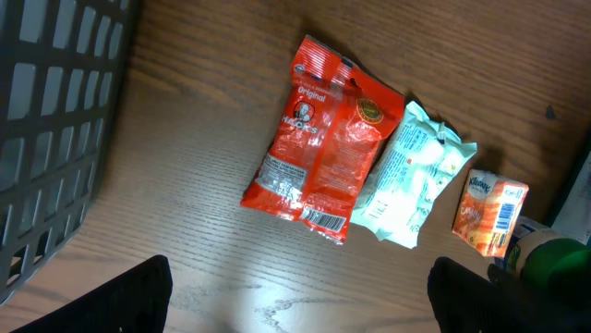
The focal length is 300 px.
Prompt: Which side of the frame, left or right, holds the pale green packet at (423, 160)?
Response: right

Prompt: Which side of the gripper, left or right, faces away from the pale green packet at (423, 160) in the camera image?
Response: left

